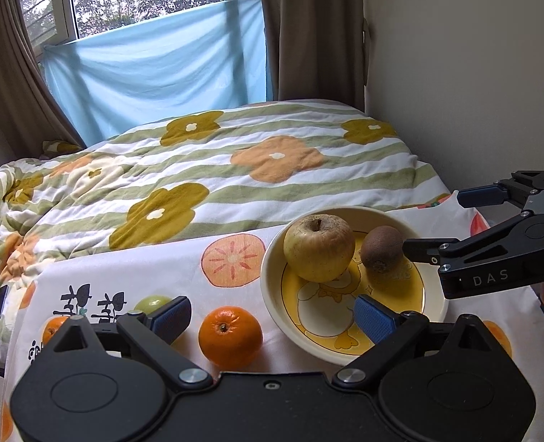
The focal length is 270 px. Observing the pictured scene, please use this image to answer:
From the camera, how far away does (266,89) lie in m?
1.411

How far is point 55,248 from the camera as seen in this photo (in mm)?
624

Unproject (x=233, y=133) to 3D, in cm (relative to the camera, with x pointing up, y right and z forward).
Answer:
(33.2, -14.7, 97.7)

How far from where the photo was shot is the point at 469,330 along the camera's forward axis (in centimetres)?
7.5

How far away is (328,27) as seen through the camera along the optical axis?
1.084m

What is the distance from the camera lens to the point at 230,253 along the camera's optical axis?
1.066 feet

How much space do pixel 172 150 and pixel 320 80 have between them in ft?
2.863

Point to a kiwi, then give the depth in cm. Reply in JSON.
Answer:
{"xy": [381, 248], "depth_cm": 26.5}

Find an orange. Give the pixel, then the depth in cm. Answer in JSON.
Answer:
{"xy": [230, 337], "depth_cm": 20.4}

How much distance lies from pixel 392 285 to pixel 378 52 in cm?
124.5

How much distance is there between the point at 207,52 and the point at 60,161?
95.0 cm

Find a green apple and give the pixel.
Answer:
[153,305]

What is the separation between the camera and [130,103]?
127.0 cm

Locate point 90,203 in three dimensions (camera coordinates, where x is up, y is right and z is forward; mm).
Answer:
(71, -622, 769)

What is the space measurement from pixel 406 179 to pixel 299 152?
1.144ft

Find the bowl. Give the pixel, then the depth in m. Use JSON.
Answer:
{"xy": [273, 276], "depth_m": 0.270}

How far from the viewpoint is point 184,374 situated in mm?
59

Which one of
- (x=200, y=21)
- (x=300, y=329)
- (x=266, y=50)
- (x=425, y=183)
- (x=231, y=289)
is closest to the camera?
(x=300, y=329)

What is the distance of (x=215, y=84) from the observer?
1343mm

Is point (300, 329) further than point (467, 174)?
No

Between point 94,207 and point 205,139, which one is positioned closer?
point 94,207
